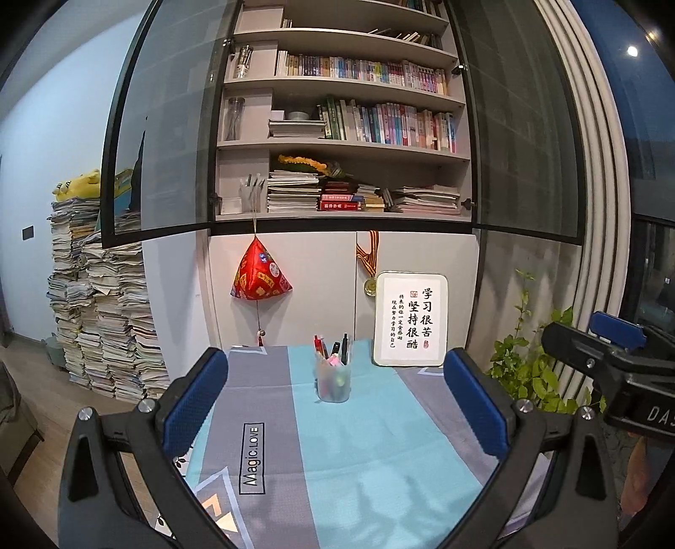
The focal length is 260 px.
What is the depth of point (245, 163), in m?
0.850
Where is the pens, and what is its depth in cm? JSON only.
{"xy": [335, 348], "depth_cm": 52.0}
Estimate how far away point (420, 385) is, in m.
0.532
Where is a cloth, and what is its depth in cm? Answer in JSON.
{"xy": [358, 447], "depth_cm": 36.4}
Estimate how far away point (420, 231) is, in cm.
94.0
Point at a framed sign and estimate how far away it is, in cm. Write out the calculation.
Pixel: (410, 319)
Endpoints: (408, 366), (414, 272)
Size in pixels = sqrt((414 - 408)^2 + (366 - 272)^2) = 94 px
Actual size ≈ 24.2 cm
Distance from the camera = focal length * actual size / size in pixels = 260 * 24.2 / 94 = 66.9 cm
